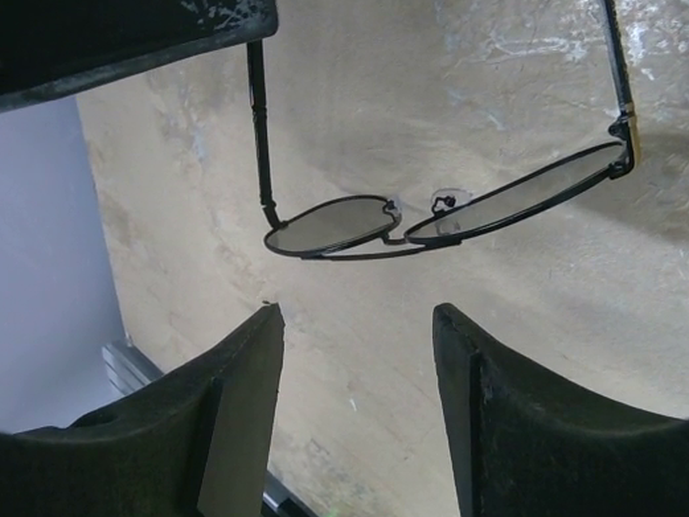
Of the spot at pixel column 497, row 433 and the spot at pixel column 44, row 287, the one sitting further away is the spot at pixel column 44, row 287.
Of the spot at pixel column 225, row 280 and the spot at pixel column 511, row 36, the one farther from the camera is the spot at pixel column 225, row 280.
Of the spot at pixel column 135, row 202 and the spot at pixel column 661, row 118, the camera is farther from the spot at pixel column 135, row 202.
